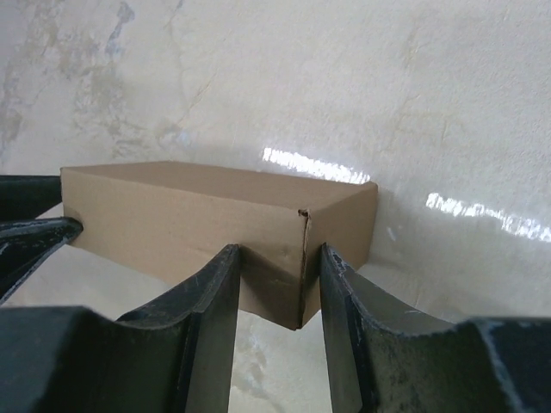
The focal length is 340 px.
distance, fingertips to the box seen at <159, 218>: 6.9 centimetres
